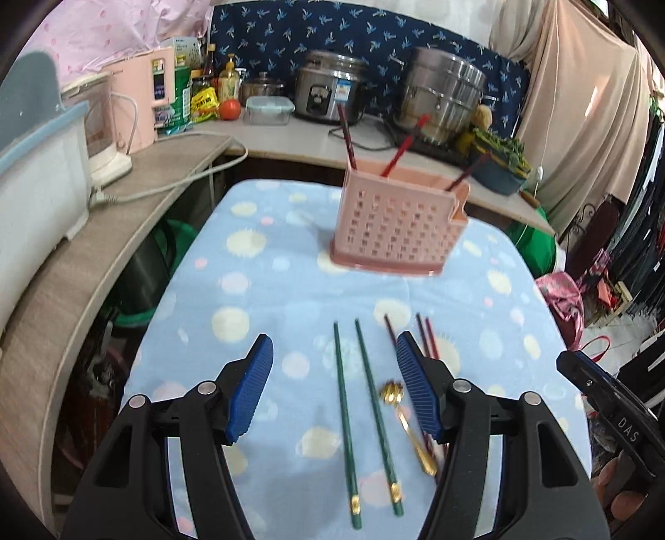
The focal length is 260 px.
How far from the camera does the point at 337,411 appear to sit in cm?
23.0

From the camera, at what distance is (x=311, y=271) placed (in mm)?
356

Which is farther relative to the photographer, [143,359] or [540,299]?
[540,299]

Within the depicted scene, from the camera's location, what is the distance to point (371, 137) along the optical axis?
764 mm

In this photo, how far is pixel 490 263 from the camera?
0.448 m

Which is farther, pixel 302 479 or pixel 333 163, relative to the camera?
pixel 333 163

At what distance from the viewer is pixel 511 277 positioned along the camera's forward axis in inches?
17.09

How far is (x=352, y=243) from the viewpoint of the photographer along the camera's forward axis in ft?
1.142

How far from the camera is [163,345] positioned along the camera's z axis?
237 millimetres

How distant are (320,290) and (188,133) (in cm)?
52.1

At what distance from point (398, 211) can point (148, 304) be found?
0.546 metres

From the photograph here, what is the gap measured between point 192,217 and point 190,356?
0.524m

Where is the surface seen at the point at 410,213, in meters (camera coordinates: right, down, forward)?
(0.096, -0.070, 0.306)

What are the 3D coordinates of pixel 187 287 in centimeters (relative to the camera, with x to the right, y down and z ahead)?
(-19.3, 2.3, 29.8)

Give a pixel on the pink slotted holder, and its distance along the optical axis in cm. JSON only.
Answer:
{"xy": [399, 224], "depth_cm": 32.1}

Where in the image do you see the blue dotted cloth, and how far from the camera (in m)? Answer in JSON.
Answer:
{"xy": [258, 291], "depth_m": 0.317}

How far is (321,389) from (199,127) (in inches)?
30.79

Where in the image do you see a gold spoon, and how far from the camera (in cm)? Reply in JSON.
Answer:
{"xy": [392, 393], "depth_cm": 24.4}

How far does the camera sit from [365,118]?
97.1 cm

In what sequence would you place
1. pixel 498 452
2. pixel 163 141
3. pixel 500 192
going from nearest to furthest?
1. pixel 498 452
2. pixel 163 141
3. pixel 500 192
